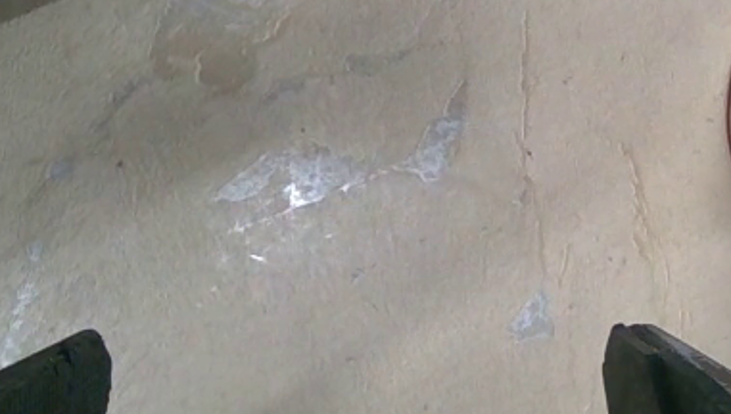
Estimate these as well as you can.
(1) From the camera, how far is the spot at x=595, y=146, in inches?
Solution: 9.9 in
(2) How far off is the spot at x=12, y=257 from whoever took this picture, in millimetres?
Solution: 186 mm
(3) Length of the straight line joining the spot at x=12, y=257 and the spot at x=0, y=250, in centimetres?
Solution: 0.3 cm
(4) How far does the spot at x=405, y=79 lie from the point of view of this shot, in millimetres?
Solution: 217 mm
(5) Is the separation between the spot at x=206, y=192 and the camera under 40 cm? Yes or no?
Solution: yes
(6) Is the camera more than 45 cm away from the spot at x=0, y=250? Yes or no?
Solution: no
